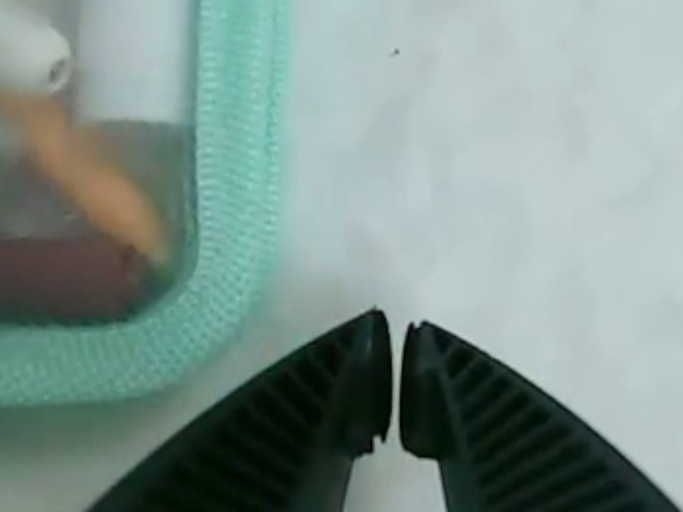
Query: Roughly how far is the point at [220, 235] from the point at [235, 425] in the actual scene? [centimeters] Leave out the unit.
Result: 3.5
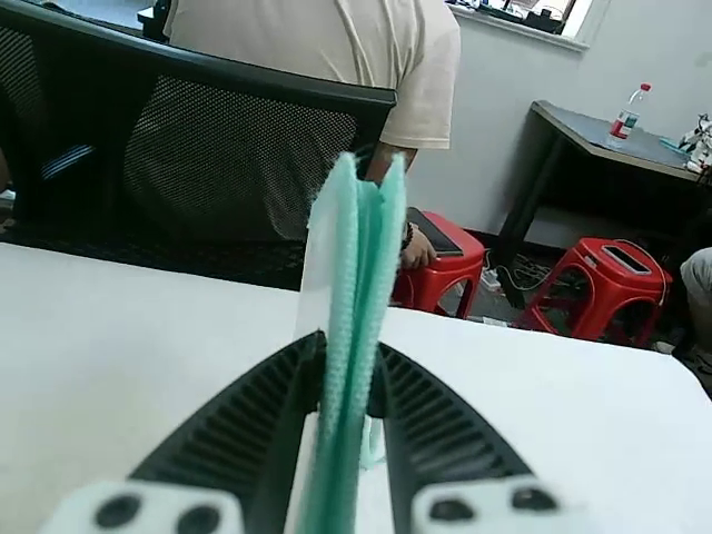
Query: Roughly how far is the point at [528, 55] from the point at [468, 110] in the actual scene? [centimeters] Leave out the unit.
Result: 32.6
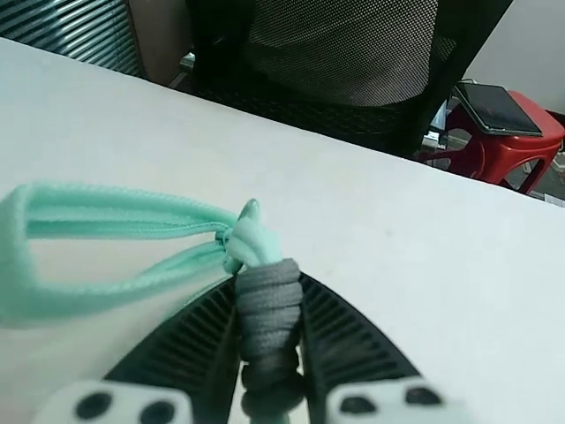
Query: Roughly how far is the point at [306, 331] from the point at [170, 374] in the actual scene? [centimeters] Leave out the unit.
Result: 3.5
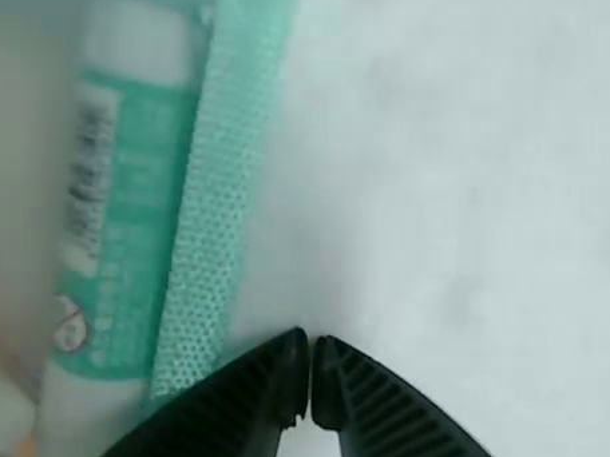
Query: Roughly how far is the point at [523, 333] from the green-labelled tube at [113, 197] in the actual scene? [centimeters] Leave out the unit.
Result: 10.8
